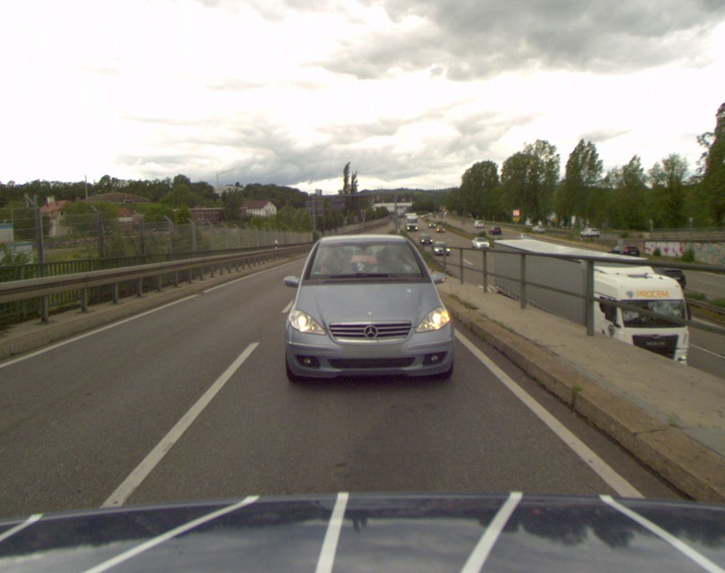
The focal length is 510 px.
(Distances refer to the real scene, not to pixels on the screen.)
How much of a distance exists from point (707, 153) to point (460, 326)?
2635 inches

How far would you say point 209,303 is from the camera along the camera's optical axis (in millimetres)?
13249

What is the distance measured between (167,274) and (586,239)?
77.1m

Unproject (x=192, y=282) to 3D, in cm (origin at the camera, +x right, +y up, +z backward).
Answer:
(-573, 18, -1690)

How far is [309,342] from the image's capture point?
5258mm

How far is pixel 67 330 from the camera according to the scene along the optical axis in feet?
28.9

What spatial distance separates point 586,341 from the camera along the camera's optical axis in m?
6.98

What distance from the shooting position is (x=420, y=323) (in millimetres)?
5259

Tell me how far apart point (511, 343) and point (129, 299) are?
32.7 feet

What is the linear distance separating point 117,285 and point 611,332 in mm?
17289

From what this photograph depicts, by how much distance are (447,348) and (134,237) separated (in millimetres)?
12050

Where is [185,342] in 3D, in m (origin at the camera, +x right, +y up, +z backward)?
(-2.96, -0.90, -8.45)

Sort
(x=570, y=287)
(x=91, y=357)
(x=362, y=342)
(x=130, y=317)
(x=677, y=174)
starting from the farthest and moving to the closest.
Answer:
(x=677, y=174) > (x=570, y=287) > (x=130, y=317) > (x=91, y=357) > (x=362, y=342)

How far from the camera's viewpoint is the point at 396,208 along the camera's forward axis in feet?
225

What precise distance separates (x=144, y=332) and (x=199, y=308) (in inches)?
116

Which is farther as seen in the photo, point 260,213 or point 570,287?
point 260,213

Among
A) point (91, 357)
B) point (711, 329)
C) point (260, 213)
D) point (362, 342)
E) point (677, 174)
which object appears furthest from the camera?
point (677, 174)

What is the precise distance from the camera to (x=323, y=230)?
73.1 m

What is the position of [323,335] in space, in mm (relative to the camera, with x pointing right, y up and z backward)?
(-406, -464, -5082)

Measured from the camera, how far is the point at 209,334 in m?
9.00

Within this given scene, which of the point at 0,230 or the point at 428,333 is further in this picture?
the point at 0,230

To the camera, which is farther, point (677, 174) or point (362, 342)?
point (677, 174)

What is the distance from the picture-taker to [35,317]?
31.1ft
